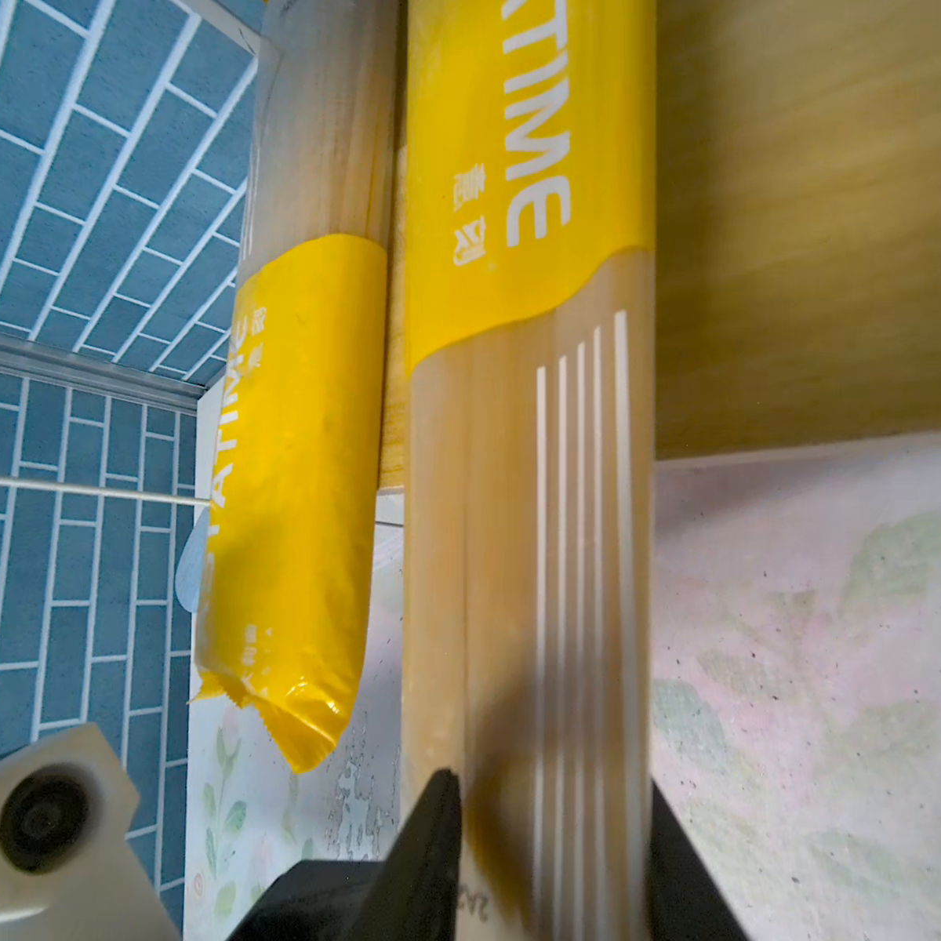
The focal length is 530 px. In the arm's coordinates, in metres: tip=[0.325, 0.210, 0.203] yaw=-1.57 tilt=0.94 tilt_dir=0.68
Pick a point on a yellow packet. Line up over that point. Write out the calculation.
Yellow packet: pixel (285, 586)
Where the gripper would land: (525, 796)
Gap right in the image ≈ -0.097 m
Gap up in the image ≈ 0.038 m
Image right, in the arm's axes = (cos(yaw), sin(yaw)) = (cos(-1.57), sin(-1.57)) = (0.001, -1.000)
Image up, in the arm's axes = (-sin(yaw), cos(yaw)) = (1.000, 0.001)
Move = gap right * image right + gap up * image up = -0.097 * (0.001, -1.000) + 0.038 * (1.000, 0.001) = (0.038, 0.097) m
Target = tip + move = (0.325, 0.210) + (0.038, 0.097) = (0.363, 0.307) m
Length of the move = sqrt(0.038^2 + 0.097^2) = 0.104 m
Lined up before the move (within 0.02 m)? 0.104 >= 0.02, so no
